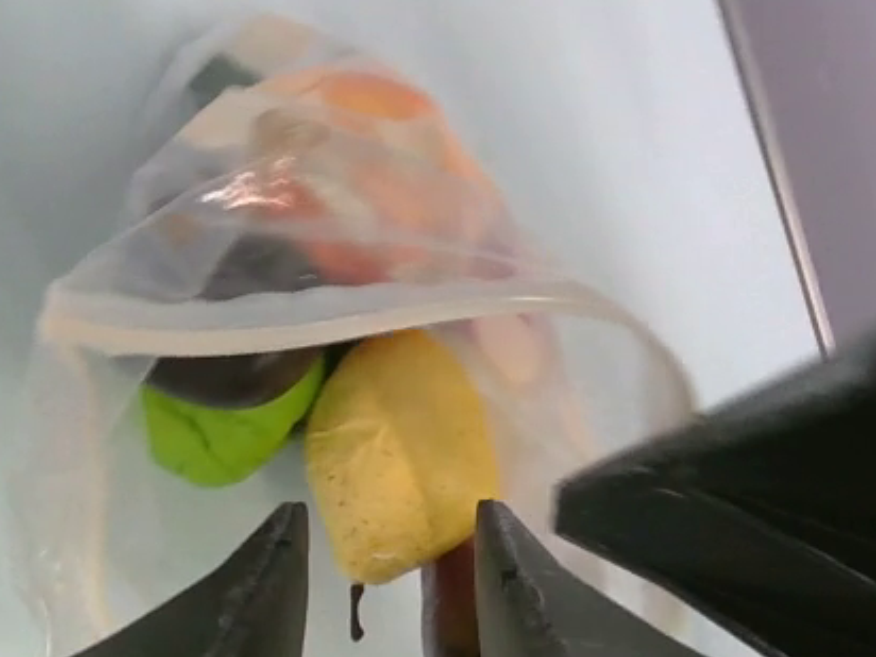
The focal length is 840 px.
[request] what's the side-to-side gap from the fingers to the bag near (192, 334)
[reply] left by 3.6 cm
[request] How far forward must the end effector still travel before its fingertips come level with the bag?
[reply] 2.8 cm
